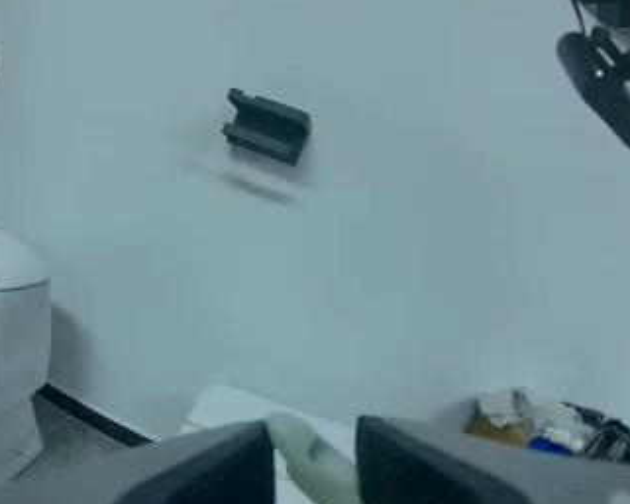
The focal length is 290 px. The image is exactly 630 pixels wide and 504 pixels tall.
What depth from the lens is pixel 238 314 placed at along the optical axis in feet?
2.334

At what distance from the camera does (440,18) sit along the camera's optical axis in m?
0.591

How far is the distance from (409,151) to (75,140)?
0.875 meters

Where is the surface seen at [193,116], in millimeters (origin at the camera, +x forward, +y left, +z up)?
(651, 288, 328)

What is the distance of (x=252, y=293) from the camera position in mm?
702

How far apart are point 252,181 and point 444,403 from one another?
2.537 feet

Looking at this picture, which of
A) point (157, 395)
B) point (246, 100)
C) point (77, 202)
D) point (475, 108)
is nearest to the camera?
point (246, 100)

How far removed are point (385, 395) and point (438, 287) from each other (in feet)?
1.056

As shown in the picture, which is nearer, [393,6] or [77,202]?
[393,6]

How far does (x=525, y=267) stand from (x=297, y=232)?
0.579 metres

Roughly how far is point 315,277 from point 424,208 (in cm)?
30.0

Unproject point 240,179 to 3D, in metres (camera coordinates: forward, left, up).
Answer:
(0.668, 0.172, 0.170)

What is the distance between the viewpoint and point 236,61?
2.060 ft

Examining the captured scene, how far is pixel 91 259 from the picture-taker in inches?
28.00

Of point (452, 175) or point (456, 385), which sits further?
point (456, 385)

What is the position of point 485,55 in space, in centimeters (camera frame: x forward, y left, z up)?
(59.8, -41.0, 48.2)

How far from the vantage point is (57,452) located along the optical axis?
0.647 m

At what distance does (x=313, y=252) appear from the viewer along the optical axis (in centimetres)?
68.3

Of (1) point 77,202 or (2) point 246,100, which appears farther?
(1) point 77,202

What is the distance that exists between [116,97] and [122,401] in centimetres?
90.0

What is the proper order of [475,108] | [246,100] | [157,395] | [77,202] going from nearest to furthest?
[246,100] < [475,108] < [77,202] < [157,395]

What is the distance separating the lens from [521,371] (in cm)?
70.1

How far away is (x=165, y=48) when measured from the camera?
626mm
